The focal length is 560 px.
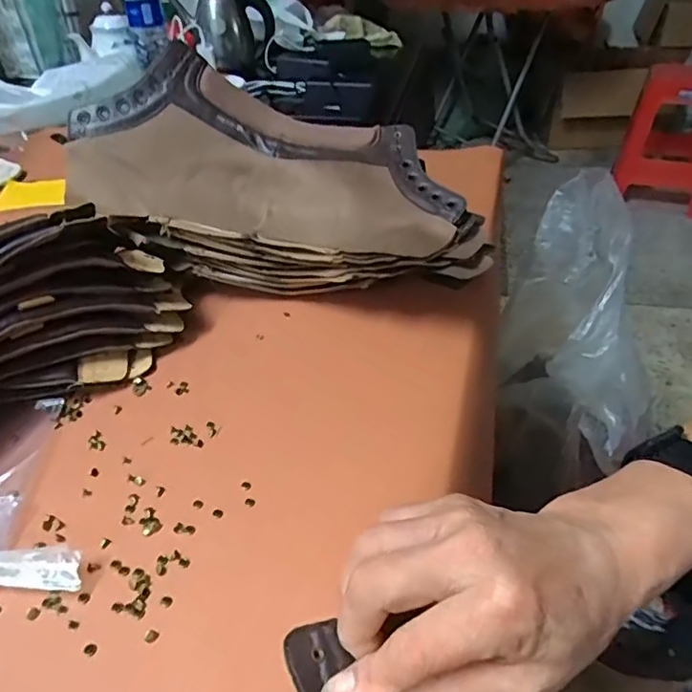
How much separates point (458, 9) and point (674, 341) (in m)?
1.146

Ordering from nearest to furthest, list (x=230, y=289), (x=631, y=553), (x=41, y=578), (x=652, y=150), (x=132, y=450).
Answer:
(x=631, y=553) → (x=41, y=578) → (x=132, y=450) → (x=230, y=289) → (x=652, y=150)

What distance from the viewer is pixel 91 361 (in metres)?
0.413

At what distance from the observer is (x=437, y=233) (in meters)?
0.422

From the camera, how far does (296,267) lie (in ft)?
1.497

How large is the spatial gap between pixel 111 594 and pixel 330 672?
0.136 metres

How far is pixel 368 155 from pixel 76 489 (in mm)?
339

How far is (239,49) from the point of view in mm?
1147

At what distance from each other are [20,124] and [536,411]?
921 millimetres

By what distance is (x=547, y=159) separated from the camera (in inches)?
74.17

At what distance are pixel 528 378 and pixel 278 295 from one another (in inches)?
21.41

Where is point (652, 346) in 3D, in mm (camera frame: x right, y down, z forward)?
(809, 1, 1466)

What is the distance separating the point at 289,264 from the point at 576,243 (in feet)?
1.627

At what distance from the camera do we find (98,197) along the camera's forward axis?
439 millimetres

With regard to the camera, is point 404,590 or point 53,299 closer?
point 404,590

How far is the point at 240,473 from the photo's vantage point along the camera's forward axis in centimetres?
35.2

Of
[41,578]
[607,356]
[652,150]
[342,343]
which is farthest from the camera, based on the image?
[652,150]

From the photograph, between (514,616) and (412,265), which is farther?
(412,265)

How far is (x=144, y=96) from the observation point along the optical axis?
0.444m

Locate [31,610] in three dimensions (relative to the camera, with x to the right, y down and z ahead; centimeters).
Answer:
(-16.4, 13.8, 28.9)

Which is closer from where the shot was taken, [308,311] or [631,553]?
[631,553]

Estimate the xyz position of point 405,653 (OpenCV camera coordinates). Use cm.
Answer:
(2.2, 11.2, 20.2)

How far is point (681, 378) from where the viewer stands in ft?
4.533
